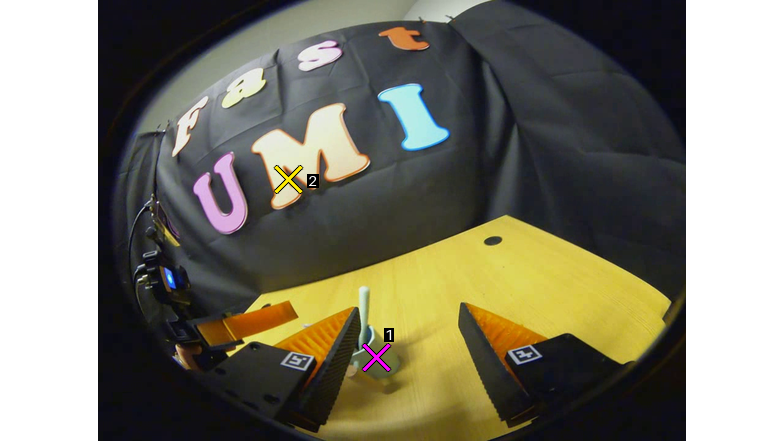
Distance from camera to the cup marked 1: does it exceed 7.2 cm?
Yep.

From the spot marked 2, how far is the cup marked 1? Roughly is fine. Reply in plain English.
It comes to 60 cm.

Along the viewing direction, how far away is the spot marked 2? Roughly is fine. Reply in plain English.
The camera is 56 cm from the spot marked 2.

